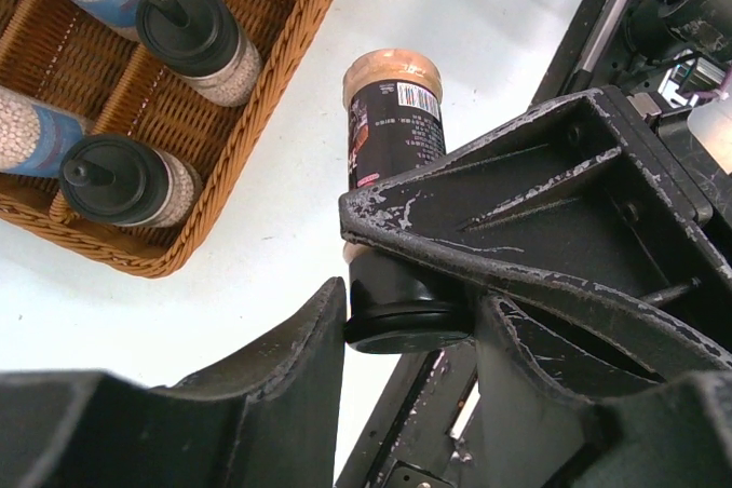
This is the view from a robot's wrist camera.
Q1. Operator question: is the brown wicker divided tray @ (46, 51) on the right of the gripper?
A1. nope

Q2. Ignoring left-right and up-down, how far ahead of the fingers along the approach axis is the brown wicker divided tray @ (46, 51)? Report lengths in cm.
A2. 28.4 cm

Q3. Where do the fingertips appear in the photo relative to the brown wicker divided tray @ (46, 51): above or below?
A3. below

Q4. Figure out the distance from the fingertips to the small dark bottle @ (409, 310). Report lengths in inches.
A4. 0.7 in

